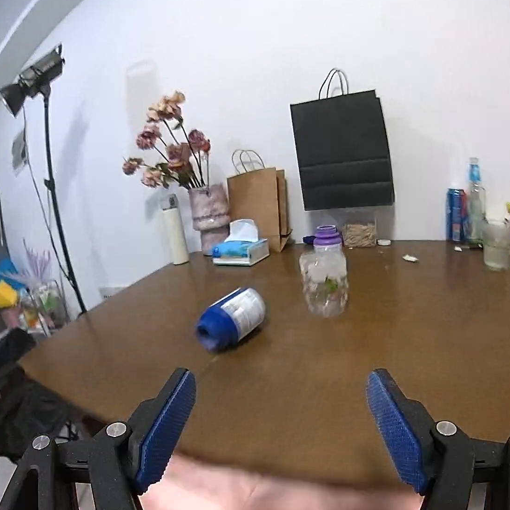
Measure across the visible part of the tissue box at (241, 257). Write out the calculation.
Real size ≈ 13.9 cm
Endpoints: (223, 265), (268, 247)
Size in the image = √((268 - 223)² + (265 - 247)²) = 48 px
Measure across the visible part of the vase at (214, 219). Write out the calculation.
Real size ≈ 12.8 cm
Endpoints: (192, 222), (230, 217)
Size in the image = √((230 - 192)² + (222 - 217)²) = 38 px
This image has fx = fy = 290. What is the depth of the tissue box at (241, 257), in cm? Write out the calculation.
Distance from the camera = focal length × real size / size in the image = 290 × 13.9 / 48 = 84.0 cm
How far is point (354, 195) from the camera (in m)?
0.720
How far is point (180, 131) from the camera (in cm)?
90.2
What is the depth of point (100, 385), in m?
0.333
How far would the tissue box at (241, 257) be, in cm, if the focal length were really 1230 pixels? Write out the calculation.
Distance from the camera = focal length × real size / size in the image = 1230 × 13.9 / 48 = 356.2 cm
